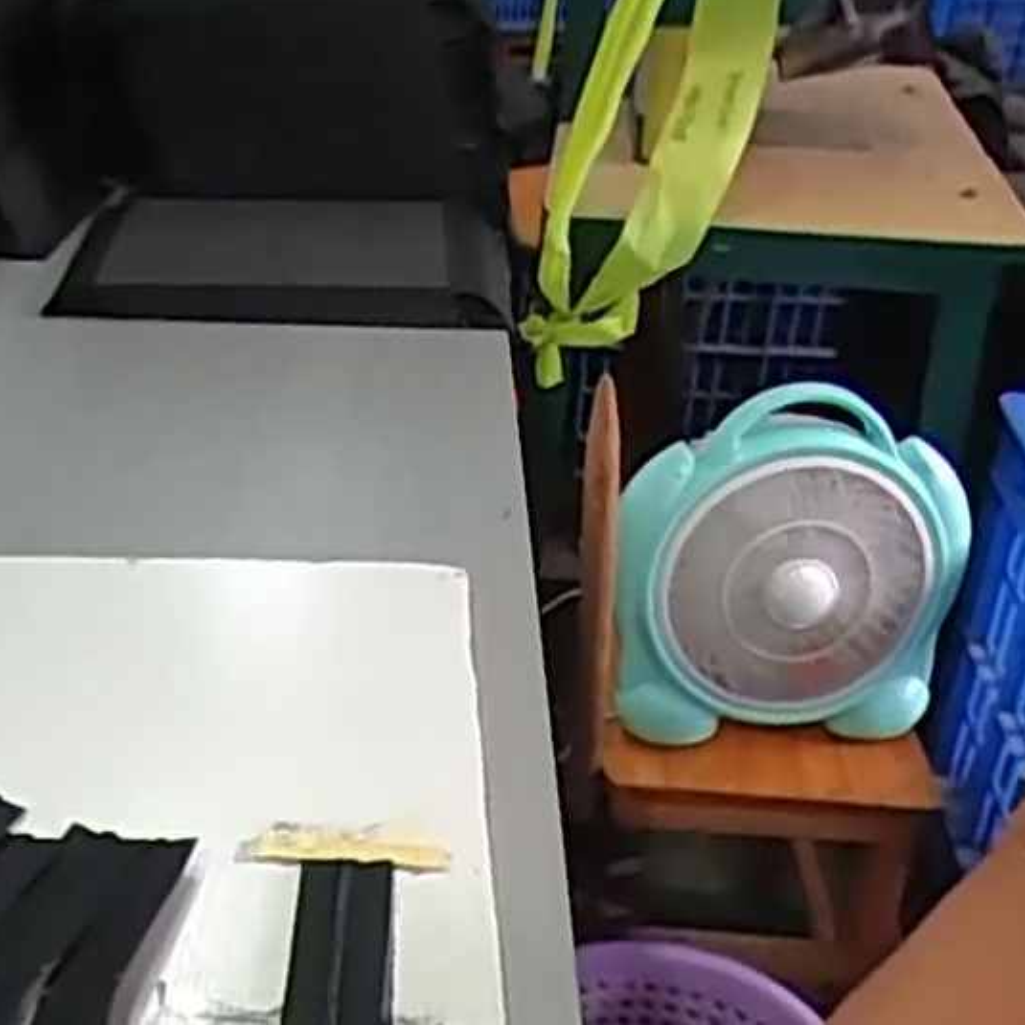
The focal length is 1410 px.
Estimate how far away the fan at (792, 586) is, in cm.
97.0
